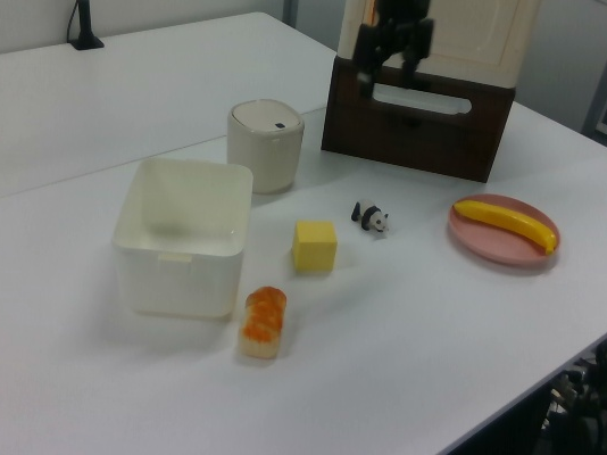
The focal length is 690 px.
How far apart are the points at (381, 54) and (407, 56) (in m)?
0.090
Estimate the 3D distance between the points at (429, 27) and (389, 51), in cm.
9.5
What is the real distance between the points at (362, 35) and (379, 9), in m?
0.047
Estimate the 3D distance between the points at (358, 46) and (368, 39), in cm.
2.0
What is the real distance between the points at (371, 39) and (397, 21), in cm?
5.3
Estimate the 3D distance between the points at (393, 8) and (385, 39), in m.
0.043
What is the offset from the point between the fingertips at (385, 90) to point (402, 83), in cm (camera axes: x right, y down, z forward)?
3.0, -1.4, 2.7
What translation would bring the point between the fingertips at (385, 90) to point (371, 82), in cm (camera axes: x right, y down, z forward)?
-2.8, -0.5, -4.7
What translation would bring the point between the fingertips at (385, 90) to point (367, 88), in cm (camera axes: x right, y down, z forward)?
-3.3, 0.3, -4.4
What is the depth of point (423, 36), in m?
1.026
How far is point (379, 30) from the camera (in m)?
0.938
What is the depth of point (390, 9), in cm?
94.3
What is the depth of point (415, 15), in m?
0.942
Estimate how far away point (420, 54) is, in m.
1.037
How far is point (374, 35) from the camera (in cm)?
93.6
